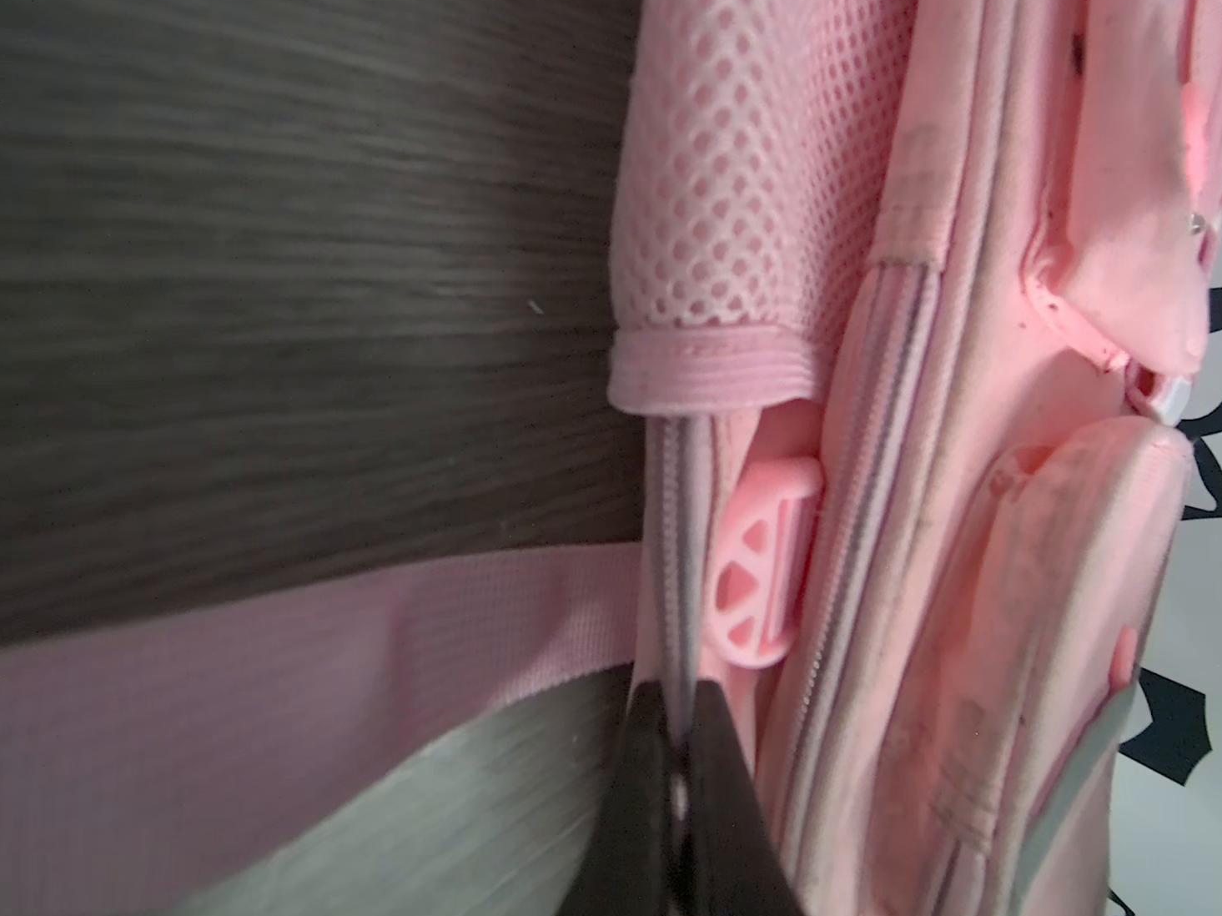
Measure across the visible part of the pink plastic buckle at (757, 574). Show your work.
Physical size ≈ 3.6 cm
Endpoints: (741, 666), (778, 459)
Size in pixels = √((778 - 741)² + (666 - 459)²) = 210 px
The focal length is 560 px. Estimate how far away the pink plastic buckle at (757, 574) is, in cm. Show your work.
Depth = focal length · physical size / size in pixels = 560 · 3.6 / 210 = 9.6 cm
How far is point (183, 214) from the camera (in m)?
0.061
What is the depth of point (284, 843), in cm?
8.0
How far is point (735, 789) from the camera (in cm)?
6.9
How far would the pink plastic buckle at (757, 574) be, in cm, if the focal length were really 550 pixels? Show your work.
Depth = focal length · physical size / size in pixels = 550 · 3.6 / 210 = 9.4 cm
